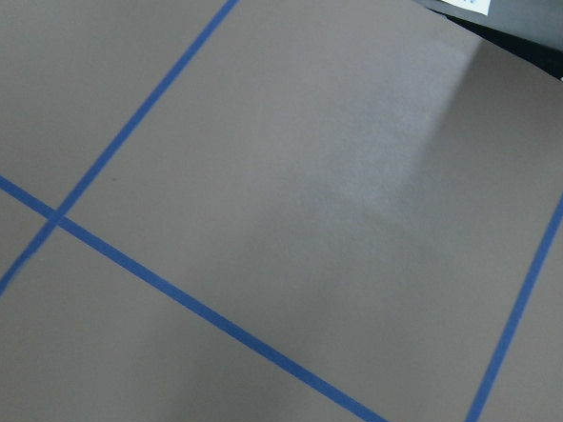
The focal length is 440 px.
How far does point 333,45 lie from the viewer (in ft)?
1.543

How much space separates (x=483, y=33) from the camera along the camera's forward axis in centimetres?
53.7

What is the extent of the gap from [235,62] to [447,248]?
0.924 feet

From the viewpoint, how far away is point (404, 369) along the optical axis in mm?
381

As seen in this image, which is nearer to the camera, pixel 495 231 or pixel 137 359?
pixel 137 359

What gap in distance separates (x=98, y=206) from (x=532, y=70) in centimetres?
47.1

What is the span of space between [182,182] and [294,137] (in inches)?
4.64

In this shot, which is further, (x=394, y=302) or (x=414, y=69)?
(x=414, y=69)

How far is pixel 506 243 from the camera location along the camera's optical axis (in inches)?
16.45

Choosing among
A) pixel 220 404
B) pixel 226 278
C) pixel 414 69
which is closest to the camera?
pixel 220 404

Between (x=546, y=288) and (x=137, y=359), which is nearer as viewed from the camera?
(x=137, y=359)

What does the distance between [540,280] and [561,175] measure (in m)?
0.113

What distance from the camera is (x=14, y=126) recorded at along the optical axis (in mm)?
425

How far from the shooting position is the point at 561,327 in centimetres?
39.8

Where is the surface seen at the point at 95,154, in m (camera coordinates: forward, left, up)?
(0.422, 0.176, 0.053)

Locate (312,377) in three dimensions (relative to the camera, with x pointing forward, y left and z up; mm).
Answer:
(375, -27, -142)

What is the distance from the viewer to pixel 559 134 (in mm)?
453

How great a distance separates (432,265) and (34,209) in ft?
1.211

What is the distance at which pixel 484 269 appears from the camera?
1.344 feet

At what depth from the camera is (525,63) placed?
0.476 metres

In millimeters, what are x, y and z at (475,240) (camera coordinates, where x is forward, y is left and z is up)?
(417, -186, -28)

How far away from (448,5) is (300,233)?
35.4 cm

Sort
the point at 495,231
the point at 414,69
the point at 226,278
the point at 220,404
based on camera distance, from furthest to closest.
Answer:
the point at 414,69, the point at 495,231, the point at 226,278, the point at 220,404
